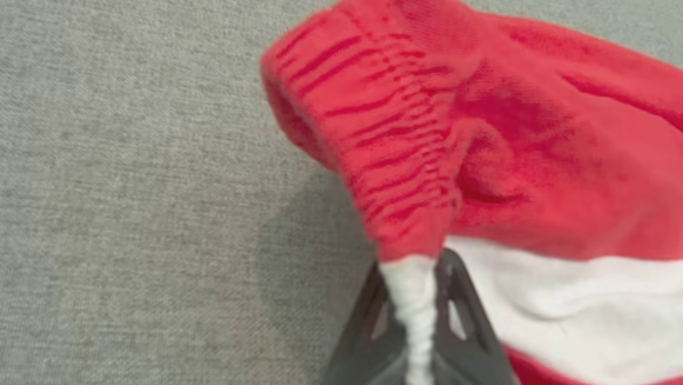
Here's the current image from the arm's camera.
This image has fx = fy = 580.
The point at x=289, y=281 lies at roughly 13.6 centimeters from the camera.
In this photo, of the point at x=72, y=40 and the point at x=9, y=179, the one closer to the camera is the point at x=9, y=179.
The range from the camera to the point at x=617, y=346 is 12.1 centimeters.
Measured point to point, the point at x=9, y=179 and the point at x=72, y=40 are 4.8 centimeters apart.
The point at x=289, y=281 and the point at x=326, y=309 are 1.1 centimeters apart.
